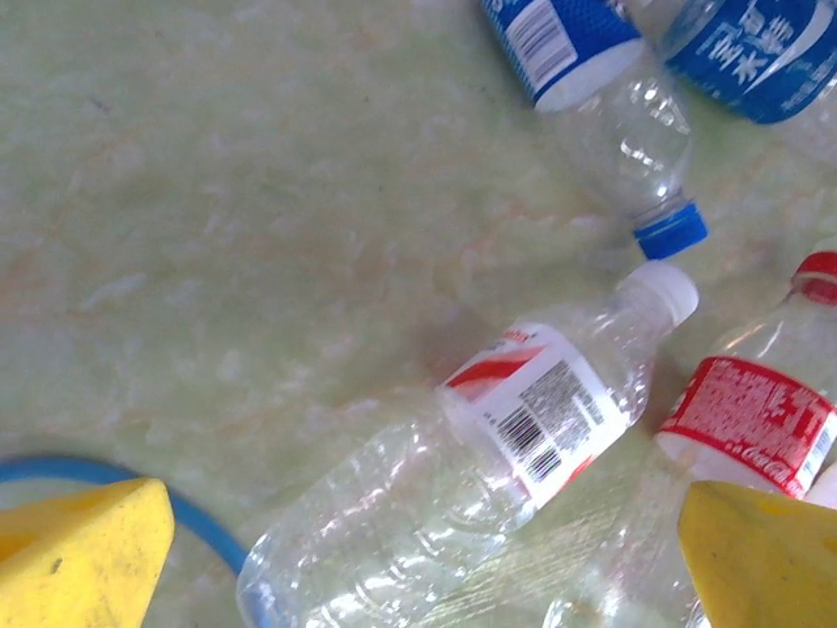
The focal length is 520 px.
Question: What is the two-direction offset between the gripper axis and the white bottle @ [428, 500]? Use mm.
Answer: To line the gripper up with the white bottle @ [428, 500] in its own frame, it should move 1 millimeter to the right and 81 millimeters down.

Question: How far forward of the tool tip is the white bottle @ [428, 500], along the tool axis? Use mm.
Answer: I'd say 64 millimeters.

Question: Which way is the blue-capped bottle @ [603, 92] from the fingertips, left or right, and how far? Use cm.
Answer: Roughly 7.8 centimeters to the right for the blue-capped bottle @ [603, 92].

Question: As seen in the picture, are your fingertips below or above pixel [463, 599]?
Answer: In the picture, the fingertips are above pixel [463, 599].

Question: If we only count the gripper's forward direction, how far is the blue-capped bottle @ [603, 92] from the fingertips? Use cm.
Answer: Close to 18.1 centimeters.

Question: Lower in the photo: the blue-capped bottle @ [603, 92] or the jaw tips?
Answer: In the photo, the jaw tips appear lower than the blue-capped bottle @ [603, 92].

